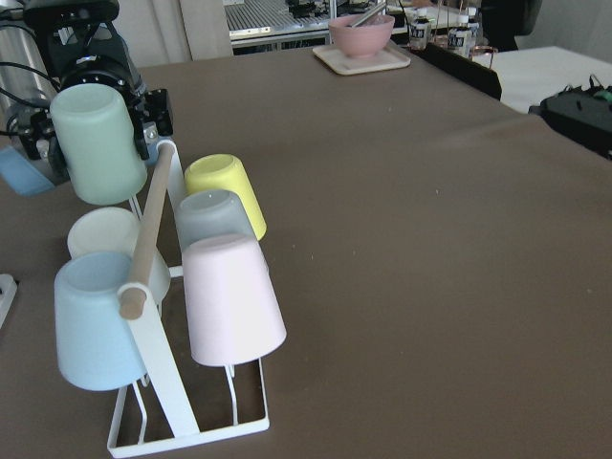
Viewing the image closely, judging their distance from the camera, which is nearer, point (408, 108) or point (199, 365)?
point (199, 365)

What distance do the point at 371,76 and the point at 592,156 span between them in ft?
1.990

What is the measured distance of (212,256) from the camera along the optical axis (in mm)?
309

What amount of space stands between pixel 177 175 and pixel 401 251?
0.285m

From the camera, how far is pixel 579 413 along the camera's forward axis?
36.5cm

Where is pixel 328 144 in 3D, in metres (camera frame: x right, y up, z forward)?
(0.040, 0.157, 0.832)

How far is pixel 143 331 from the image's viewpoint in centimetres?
27.7

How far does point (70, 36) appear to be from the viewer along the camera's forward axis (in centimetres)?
46.5

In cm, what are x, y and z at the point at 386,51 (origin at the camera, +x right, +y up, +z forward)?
(24.4, 54.2, 135.5)

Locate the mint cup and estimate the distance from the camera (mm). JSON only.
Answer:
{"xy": [96, 143], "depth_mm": 379}

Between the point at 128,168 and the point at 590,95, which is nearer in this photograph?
the point at 128,168

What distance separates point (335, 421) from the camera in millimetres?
376

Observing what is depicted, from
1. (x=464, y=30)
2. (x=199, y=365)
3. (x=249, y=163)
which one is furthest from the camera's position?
(x=464, y=30)

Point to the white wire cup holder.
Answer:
(171, 388)

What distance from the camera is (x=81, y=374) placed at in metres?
0.289

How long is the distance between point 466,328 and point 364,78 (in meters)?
0.854

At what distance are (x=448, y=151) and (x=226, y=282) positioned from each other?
1.901 feet

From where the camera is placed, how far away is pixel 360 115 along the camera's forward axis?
0.943m

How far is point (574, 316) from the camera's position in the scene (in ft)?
1.478
